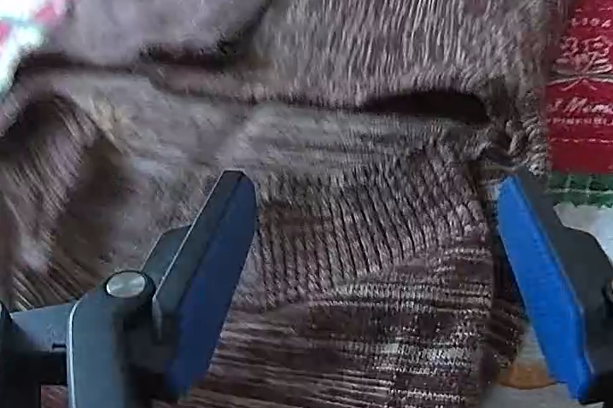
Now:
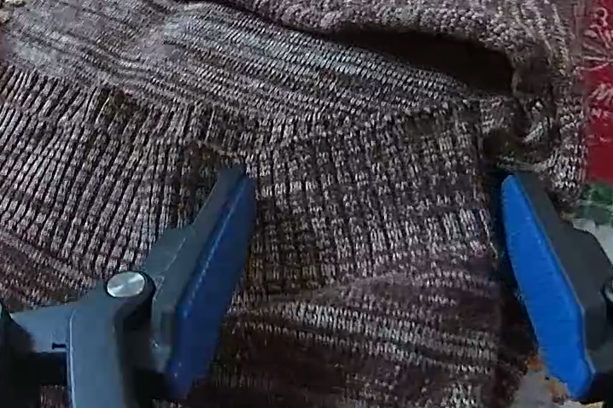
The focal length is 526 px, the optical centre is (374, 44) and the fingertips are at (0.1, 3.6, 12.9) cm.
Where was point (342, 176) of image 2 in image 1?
[377, 205]
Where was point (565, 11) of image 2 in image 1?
[526, 50]
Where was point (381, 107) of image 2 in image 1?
[401, 151]
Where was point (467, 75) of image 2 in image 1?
[466, 117]
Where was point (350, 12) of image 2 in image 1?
[373, 88]
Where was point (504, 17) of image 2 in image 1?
[476, 66]
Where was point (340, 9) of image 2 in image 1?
[367, 88]
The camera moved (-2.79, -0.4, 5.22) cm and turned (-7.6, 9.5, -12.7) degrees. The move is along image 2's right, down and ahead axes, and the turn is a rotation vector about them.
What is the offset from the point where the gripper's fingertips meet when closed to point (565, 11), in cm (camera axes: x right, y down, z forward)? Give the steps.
Match in image 1: (526, 50)
Lens distortion: small
Without the rotation = (526, 50) rotated by (7.6, -9.5, 12.7) degrees = (439, 4)
Parallax in x = 439 - 565 = -126 px
Pixels from centre = 439 - 374 = 65 px
Depth = (focal length * move right - pixels from centre * move ahead) / parallax = (526 * (-2.79) - 65 * 5.22) / (-126) = (-1467.54 - 339.3) / (-126) = -1806.84 / (-126) = 14.3 cm
Right of the camera: about 5.5 cm
Down from the camera: about -0.9 cm
Offset = (right, down, depth) - fingertips = (5.5, -0.9, 14.3) - (0.1, 3.6, 12.9) = (5.4, -4.5, 1.4) cm
If I closed now, would that point be between the fingertips? no
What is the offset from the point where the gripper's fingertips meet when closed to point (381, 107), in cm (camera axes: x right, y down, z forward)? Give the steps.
Match in image 1: (401, 151)
Lens distortion: small
Without the rotation = (401, 151) rotated by (7.6, -9.5, 12.7) degrees = (298, 74)
Parallax in x = 298 - 381 = -83 px
Pixels from centre = 298 - 374 = -76 px
Depth = (focal length * move right - pixels from centre * move ahead) / parallax = (526 * (-2.79) - (-76) * 5.22) / (-83) = (-1467.54 - (-396.72)) / (-83) = -1070.82 / (-83) = 12.9 cm
Right of the camera = (x - centre x) * depth / focal length = (381 - 374) * 12.9 / 526 = 0.2 cm
Down from the camera = (y - centre y) * depth / focal length = (107 - 44) * 12.9 / 526 = 1.5 cm
Offset = (right, down, depth) - fingertips = (0.2, 1.5, 12.9) - (0.1, 3.6, 12.9) = (0.1, -2.1, 0.0) cm
If I closed now, would that point be between the fingertips? no
